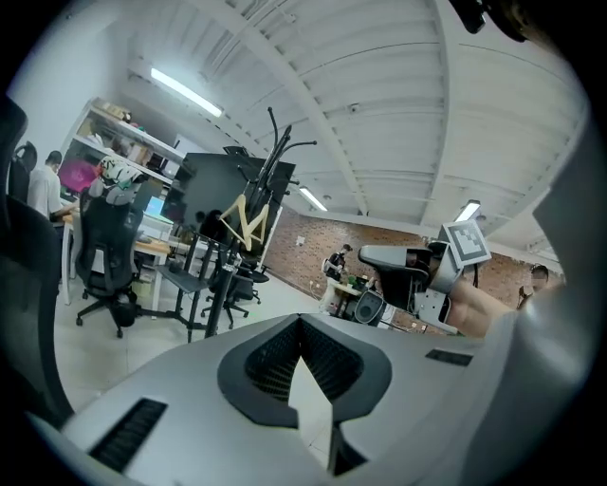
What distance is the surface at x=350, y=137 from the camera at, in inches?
about 70.4 inches
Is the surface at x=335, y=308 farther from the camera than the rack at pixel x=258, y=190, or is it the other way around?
the surface at x=335, y=308
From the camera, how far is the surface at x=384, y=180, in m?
about 2.448 meters
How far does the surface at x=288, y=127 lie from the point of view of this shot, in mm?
about 647 millimeters
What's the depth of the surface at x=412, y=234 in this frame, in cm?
about 316.4 centimeters
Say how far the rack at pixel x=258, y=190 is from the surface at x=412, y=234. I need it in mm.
about 4029 millimeters
